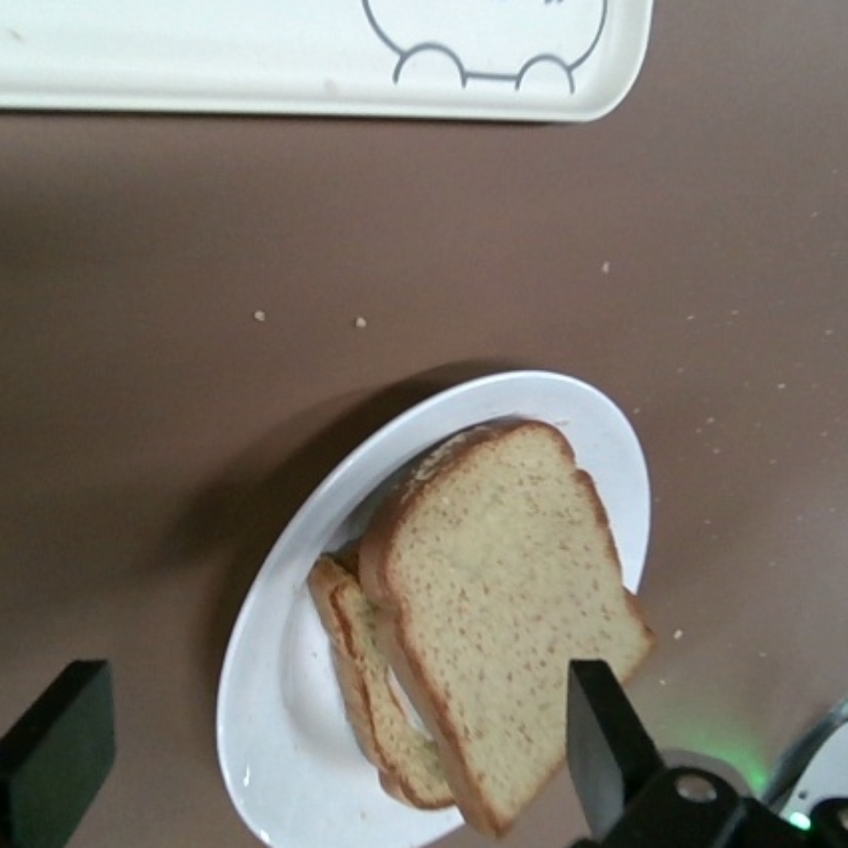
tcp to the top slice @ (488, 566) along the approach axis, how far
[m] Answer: 0.120 m.
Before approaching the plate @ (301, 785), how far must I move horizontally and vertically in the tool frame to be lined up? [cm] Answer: You'd move 2.6 cm to the left and 11.5 cm down.
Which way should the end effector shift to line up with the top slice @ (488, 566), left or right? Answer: My answer: right.
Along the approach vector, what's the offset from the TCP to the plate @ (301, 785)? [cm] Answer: Something like 14.1 cm.
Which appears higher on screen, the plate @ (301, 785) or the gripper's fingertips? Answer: The gripper's fingertips are higher in the photo.
